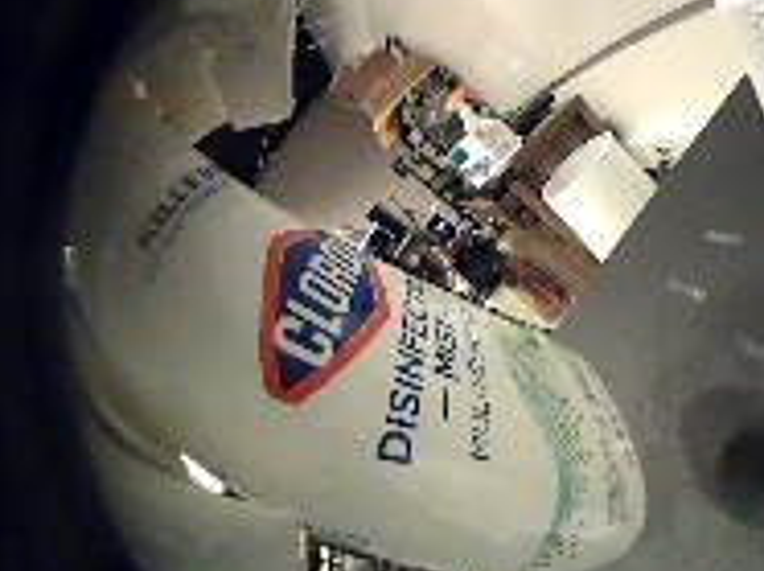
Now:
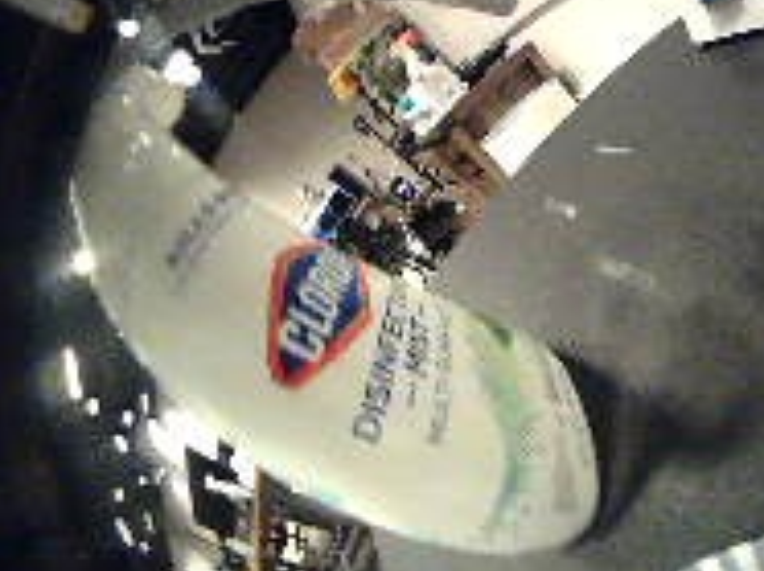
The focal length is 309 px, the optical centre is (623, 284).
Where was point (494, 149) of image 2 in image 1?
[561, 207]
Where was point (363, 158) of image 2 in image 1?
[404, 199]
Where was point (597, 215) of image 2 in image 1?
[727, 301]
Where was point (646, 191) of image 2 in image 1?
out of view
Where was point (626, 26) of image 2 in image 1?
[673, 81]
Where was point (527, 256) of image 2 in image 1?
[664, 333]
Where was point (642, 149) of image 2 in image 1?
[753, 241]
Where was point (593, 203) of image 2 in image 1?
[719, 289]
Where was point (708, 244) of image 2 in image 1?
out of view
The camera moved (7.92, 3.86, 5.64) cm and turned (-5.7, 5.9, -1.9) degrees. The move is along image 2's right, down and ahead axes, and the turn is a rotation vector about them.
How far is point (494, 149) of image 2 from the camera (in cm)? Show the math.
Match in image 1: (561, 207)
Lens distortion: too large to triangulate
Estimated depth ≈ 77.2 cm
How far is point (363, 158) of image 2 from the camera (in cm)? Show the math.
Match in image 1: (404, 199)
Lens distortion: too large to triangulate
Estimated depth ≈ 379.0 cm
